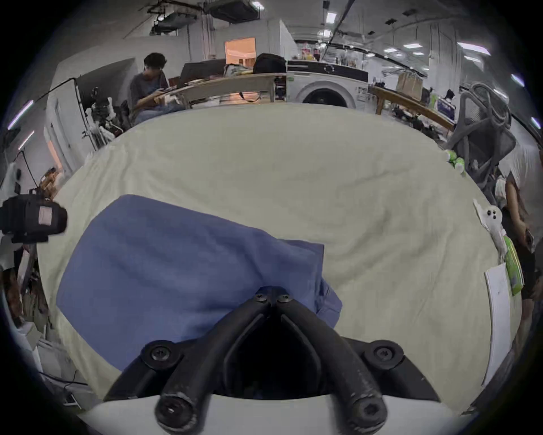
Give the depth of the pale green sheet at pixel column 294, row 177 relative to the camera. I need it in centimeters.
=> Looks like 21.2 centimeters.
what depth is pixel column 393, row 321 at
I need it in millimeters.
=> Maybe 90 millimeters.
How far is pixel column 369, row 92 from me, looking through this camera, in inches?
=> Depth: 30.5 inches.
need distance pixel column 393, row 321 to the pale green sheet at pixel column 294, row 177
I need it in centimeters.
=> approx 19.9 centimeters
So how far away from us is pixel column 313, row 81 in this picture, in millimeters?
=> The camera is 822 millimeters from pixel column 313, row 81.
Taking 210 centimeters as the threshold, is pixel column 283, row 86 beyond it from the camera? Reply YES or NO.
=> NO
